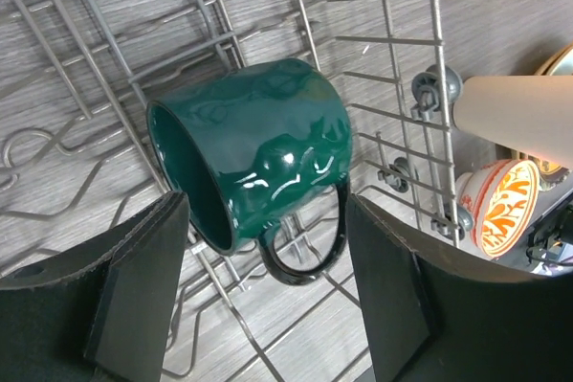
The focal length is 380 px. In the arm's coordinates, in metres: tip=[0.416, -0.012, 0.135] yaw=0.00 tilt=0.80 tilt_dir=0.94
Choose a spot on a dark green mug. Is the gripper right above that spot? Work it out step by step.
Dark green mug: at (253, 142)
Spot straight below the gripper: (243, 185)
Error right in the image ≈ 0.008 m
Error up in the image ≈ 0.017 m
Image right, in the arm's axes = (cos(yaw), sin(yaw)) = (cos(0.00), sin(0.00)) = (1.000, 0.000)
Image up, in the arm's axes = (-sin(yaw), cos(yaw)) = (0.000, 1.000)
Move = error right × image right + error up × image up = 0.008 × (1.000, 0.000) + 0.017 × (0.000, 1.000) = (0.008, 0.017) m
Goal = tip + move = (0.416, -0.012) + (0.008, 0.017) = (0.424, 0.005) m
Distance to move = √(0.008² + 0.017²) = 0.019 m
Lined up (within 0.02 m)? 0.019 < 0.02, so yes
